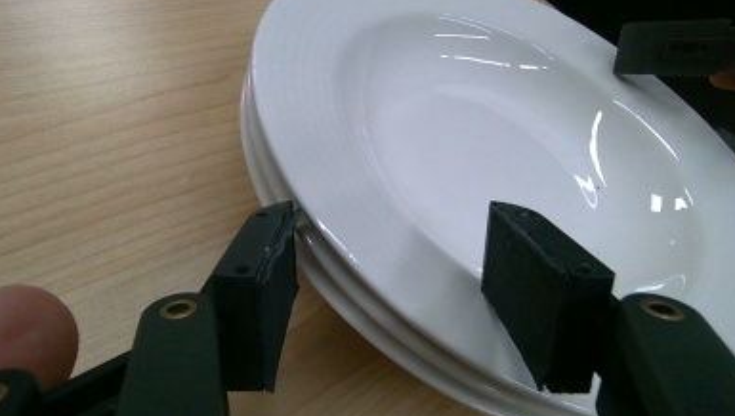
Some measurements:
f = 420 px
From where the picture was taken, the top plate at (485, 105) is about 20.5 centimeters away.
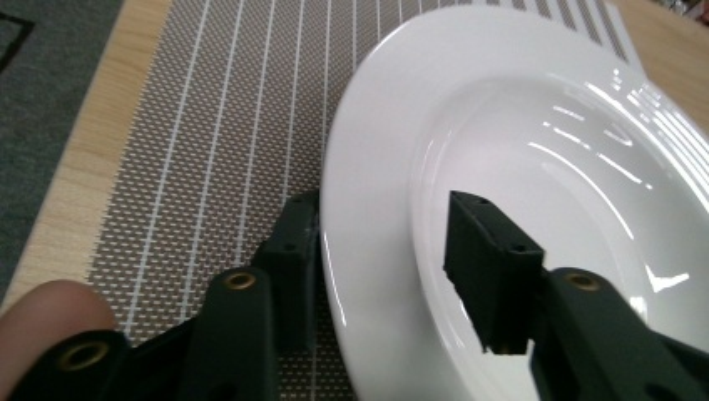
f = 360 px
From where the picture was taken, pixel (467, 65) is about 12.7 centimeters away.
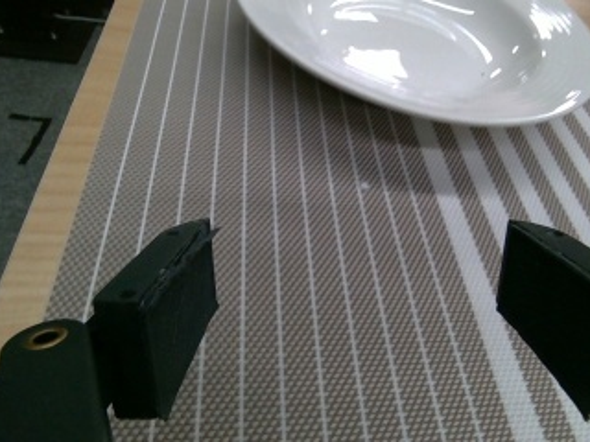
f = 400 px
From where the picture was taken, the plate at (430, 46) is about 25.6 centimeters away.
